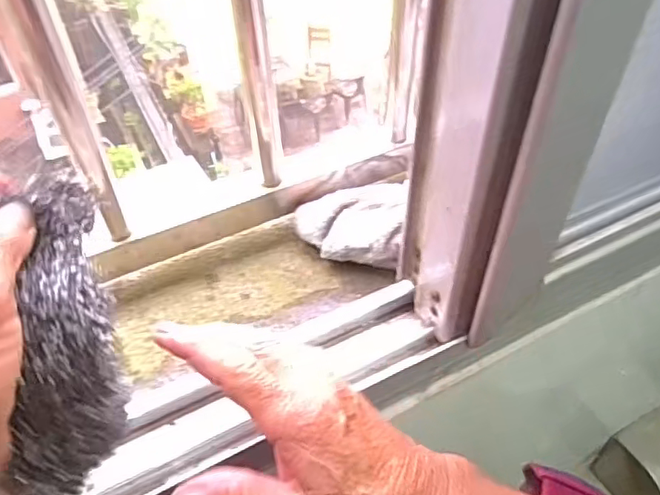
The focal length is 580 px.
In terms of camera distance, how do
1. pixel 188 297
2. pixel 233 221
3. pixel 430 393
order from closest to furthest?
pixel 430 393
pixel 188 297
pixel 233 221

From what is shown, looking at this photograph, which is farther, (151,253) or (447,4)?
(151,253)

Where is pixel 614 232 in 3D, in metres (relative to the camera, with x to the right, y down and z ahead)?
(0.178, -0.010, 0.354)

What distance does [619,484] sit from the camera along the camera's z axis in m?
0.829

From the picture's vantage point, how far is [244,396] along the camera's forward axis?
252 mm

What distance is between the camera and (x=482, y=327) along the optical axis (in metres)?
0.340

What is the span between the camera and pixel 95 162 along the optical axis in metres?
0.373

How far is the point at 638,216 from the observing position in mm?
363

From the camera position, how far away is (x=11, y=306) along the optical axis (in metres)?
0.208

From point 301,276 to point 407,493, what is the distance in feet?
0.732

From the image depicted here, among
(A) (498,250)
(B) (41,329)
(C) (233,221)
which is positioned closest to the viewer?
(B) (41,329)

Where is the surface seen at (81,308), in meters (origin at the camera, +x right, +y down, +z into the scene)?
(-0.095, 0.024, 0.228)

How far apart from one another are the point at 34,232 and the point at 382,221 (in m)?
0.243

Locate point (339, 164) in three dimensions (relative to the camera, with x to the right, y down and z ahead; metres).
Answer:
(0.009, -0.072, 0.510)

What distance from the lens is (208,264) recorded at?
460 mm

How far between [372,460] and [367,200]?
0.228 meters

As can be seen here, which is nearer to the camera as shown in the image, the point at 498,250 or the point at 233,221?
the point at 498,250

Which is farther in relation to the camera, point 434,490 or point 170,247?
point 170,247

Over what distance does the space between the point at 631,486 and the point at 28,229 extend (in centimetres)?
87.3

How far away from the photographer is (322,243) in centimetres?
44.0

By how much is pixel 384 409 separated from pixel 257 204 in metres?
0.225

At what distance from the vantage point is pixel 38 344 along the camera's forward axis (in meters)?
0.220
